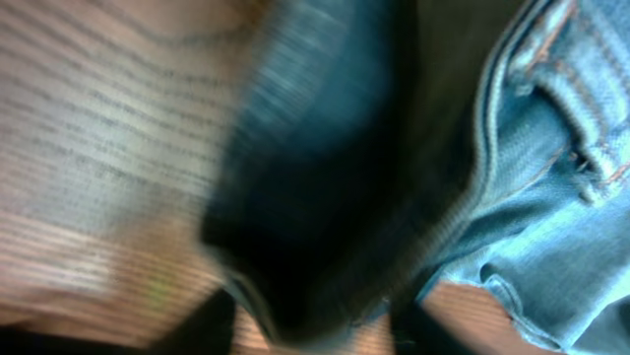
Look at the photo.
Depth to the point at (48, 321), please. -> Around 17.7 centimeters
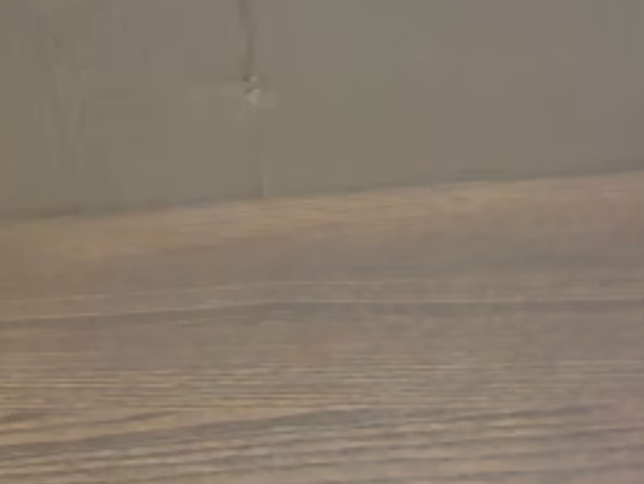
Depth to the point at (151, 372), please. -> Around 45.1 centimeters
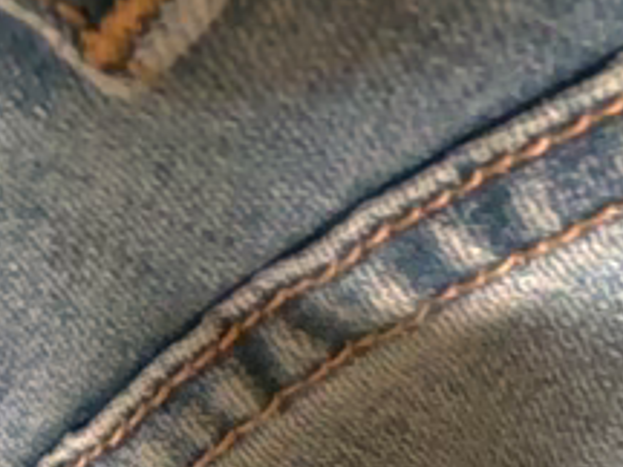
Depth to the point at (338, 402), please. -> Around 8.6 centimeters
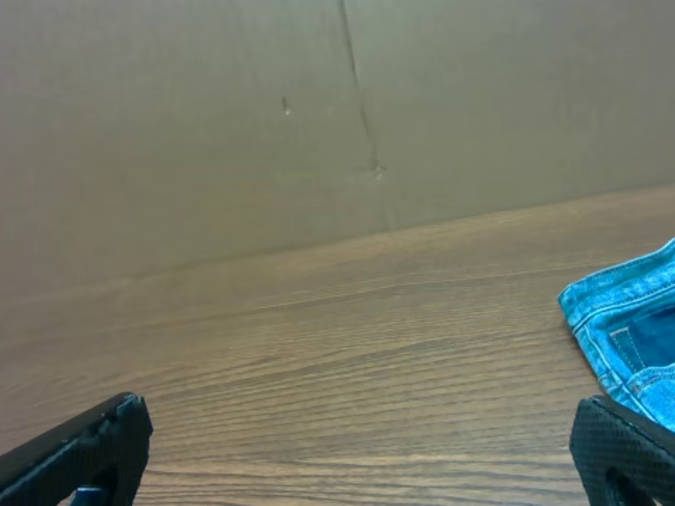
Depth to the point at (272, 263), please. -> Around 66.3 centimeters
